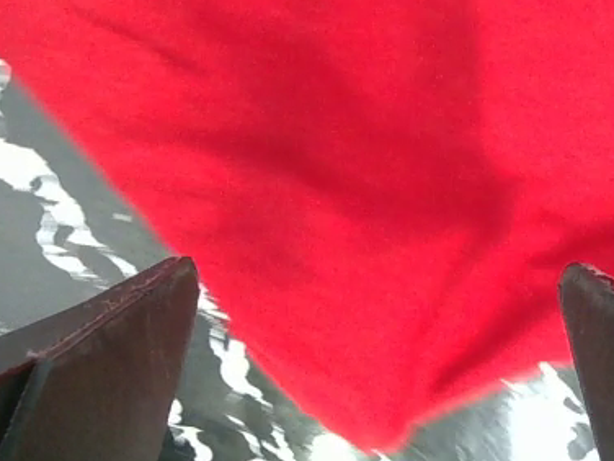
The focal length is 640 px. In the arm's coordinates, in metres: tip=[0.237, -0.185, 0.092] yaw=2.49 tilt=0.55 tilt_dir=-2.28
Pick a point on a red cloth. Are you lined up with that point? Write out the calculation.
Red cloth: at (404, 56)
Spot straight below the gripper: (373, 184)
Error right in the image ~ 0.010 m
Error up in the image ~ 0.043 m
Image right, in the arm's axes = (cos(yaw), sin(yaw)) = (cos(2.49), sin(2.49)) = (-0.795, 0.606)
Image up, in the arm's axes = (-sin(yaw), cos(yaw)) = (-0.606, -0.795)
Move = error right * image right + error up * image up = 0.010 * (-0.795, 0.606) + 0.043 * (-0.606, -0.795) = (-0.034, -0.028) m
Target = tip + move = (0.237, -0.185) + (-0.034, -0.028) = (0.203, -0.213) m
Distance to move = sqrt((-0.034)**2 + (-0.028)**2) = 0.044 m
Lined up (within 0.02 m)? 0.044 >= 0.02, so no
